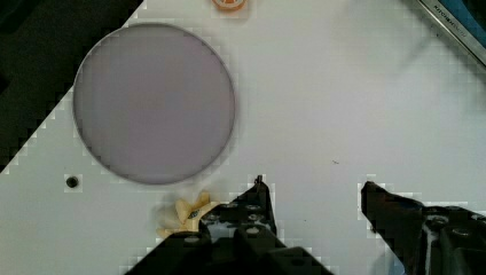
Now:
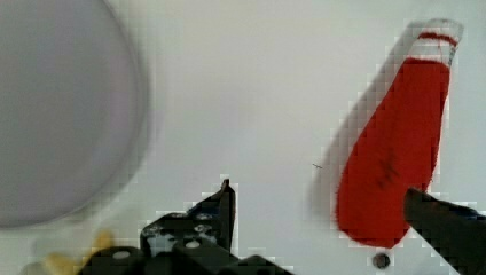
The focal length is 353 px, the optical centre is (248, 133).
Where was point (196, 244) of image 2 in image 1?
on the gripper
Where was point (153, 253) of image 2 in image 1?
on the gripper
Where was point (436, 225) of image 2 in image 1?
on the gripper
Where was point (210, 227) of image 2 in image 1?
on the gripper
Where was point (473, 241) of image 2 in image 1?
on the gripper
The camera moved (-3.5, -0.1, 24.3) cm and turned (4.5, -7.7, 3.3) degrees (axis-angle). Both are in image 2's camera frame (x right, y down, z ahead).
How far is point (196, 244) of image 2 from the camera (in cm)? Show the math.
Same point in image 1: it moves with the camera, so can't triangulate
Depth ≈ 10.1 cm
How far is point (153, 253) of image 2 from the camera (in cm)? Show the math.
Same point in image 1: it moves with the camera, so can't triangulate
Depth ≈ 10.1 cm
